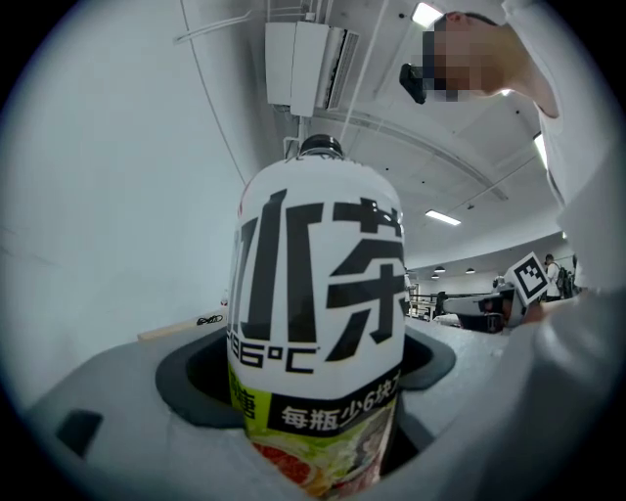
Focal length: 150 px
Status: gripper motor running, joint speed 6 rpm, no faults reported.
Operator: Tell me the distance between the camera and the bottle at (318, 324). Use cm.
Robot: 6.2 centimeters
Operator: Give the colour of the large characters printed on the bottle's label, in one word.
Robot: black
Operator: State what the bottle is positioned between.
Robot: The bottle is between the dark jaws of the gripper.
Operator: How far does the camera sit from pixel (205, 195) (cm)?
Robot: 94.7 centimeters
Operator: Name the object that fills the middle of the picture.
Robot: a tea drink bottle
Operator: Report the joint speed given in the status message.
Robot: 6 rpm
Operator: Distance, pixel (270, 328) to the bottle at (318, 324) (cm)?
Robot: 2.4 centimeters
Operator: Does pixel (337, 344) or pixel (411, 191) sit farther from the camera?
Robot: pixel (411, 191)
